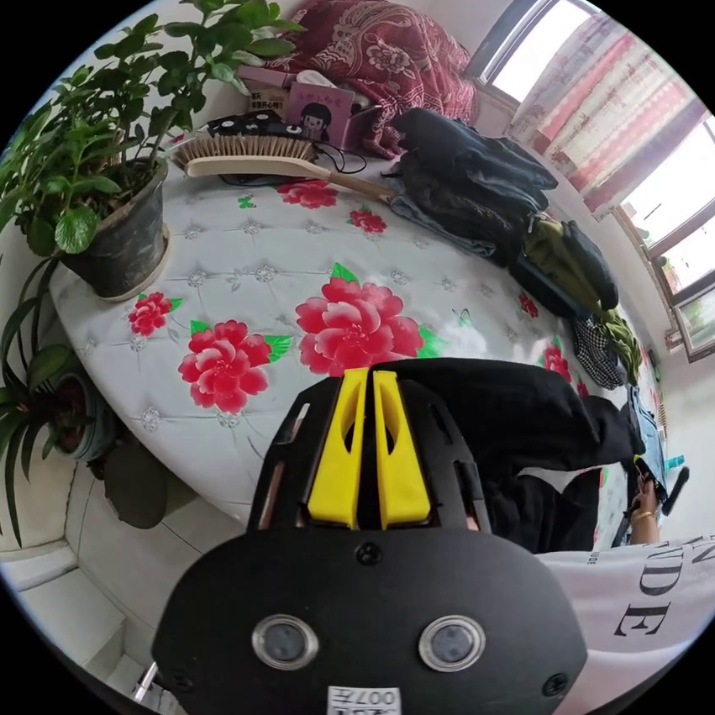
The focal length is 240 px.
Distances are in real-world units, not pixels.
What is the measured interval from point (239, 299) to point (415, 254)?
15.42 inches

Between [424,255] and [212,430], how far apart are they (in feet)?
1.82

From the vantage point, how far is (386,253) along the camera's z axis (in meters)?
0.49

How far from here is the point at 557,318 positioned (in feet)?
2.07

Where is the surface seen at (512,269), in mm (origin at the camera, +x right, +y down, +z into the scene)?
(471, -279, 606)

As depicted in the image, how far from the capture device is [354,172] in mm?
574

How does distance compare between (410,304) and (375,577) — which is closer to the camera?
(375,577)

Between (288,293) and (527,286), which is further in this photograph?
(527,286)

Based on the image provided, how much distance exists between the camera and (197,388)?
0.30 m

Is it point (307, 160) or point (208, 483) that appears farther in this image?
point (307, 160)

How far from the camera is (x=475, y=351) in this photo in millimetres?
463

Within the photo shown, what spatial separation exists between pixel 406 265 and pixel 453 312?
146 mm

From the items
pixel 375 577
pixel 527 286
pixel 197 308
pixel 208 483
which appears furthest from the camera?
pixel 527 286

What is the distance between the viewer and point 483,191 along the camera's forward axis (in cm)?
46.9

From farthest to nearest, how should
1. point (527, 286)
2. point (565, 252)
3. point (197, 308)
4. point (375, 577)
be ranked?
point (527, 286), point (565, 252), point (197, 308), point (375, 577)

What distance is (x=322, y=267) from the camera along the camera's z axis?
0.43 m

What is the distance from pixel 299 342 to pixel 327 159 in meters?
0.64

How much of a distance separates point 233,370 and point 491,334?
53.1 cm

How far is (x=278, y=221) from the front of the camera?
45.2 cm

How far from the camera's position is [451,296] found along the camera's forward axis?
19.66 inches

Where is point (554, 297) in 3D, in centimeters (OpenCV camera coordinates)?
(61.3, -20.0, 57.1)

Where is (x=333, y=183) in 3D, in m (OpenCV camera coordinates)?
(-0.070, -0.470, 0.543)

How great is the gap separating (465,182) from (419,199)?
0.411 feet
